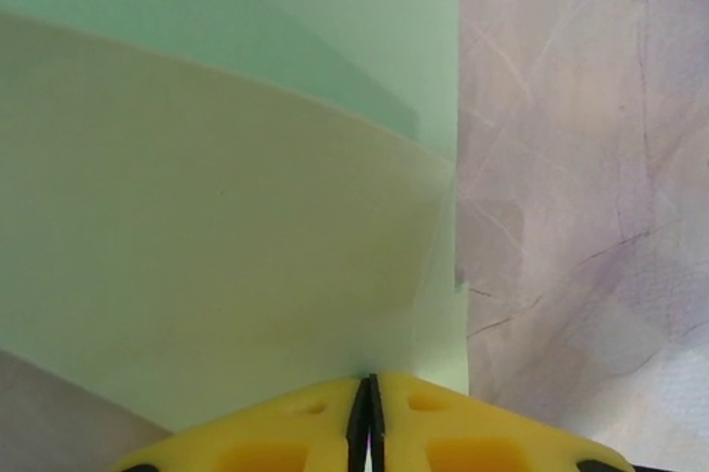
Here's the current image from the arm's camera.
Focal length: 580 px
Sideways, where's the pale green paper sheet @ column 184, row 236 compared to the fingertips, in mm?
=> Left: 20 mm
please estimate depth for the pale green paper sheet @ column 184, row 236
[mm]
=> ~64 mm
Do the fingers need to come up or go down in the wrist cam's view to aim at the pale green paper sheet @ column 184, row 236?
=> Up
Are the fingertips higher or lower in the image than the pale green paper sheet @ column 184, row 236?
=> Lower
